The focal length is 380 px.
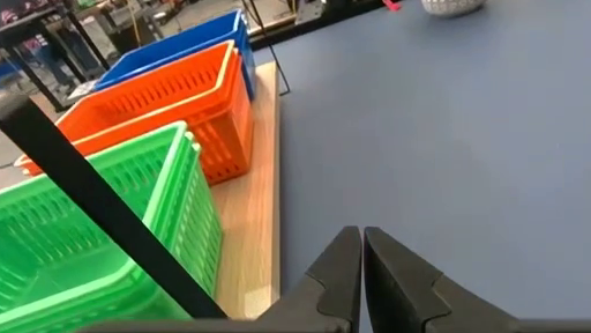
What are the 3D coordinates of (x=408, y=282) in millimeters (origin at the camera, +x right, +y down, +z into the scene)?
(21, 22, 69)

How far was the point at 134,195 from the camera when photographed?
0.781ft

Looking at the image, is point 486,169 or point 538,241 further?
point 486,169

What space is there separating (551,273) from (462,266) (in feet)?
0.129

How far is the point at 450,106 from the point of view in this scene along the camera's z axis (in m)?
0.271

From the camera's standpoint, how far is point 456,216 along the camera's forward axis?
7.96 inches

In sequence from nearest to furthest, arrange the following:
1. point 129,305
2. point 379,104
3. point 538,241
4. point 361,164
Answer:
point 129,305 < point 538,241 < point 361,164 < point 379,104

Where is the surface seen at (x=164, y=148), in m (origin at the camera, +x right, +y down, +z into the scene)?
(-0.074, -0.010, 0.220)

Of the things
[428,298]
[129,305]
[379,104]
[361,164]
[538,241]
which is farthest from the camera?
[379,104]

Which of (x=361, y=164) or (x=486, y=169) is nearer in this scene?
(x=486, y=169)

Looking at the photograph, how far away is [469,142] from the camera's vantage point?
0.780 feet

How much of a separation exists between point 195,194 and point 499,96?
217 millimetres

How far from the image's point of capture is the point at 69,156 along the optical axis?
0.308ft

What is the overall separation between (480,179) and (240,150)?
0.160 m

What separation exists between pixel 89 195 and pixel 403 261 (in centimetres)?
7.9

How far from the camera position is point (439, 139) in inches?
9.87

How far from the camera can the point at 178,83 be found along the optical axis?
1.191ft

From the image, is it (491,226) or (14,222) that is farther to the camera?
(14,222)

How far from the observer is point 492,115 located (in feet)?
0.812

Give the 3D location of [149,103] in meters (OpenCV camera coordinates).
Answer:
(-0.139, -0.060, 0.373)

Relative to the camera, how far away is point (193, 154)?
20.7 cm

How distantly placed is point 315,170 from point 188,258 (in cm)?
13.1

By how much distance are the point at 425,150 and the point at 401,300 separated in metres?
0.198
